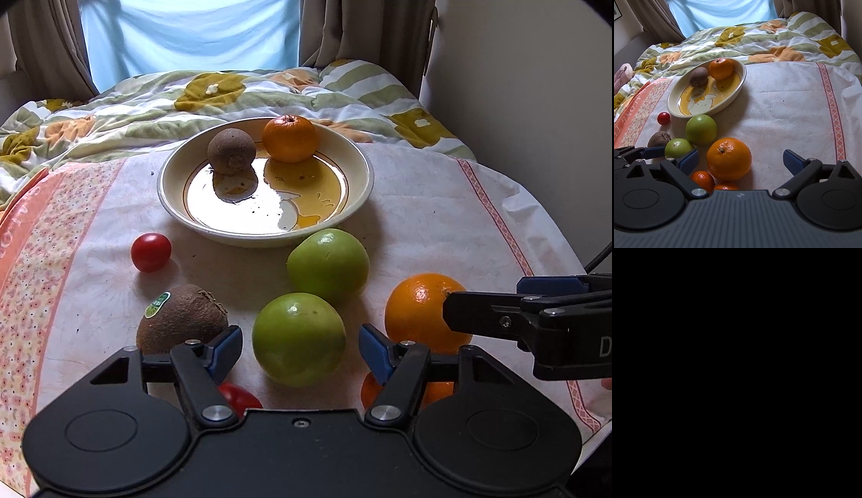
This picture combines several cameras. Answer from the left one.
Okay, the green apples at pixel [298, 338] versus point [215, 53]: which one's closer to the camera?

The green apples at pixel [298, 338]

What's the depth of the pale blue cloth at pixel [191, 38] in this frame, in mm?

1020 mm

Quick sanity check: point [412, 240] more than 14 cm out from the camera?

Yes

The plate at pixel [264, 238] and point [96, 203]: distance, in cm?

22.7 cm

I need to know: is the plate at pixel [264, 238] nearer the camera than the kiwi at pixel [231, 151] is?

Yes

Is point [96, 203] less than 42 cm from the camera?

Yes

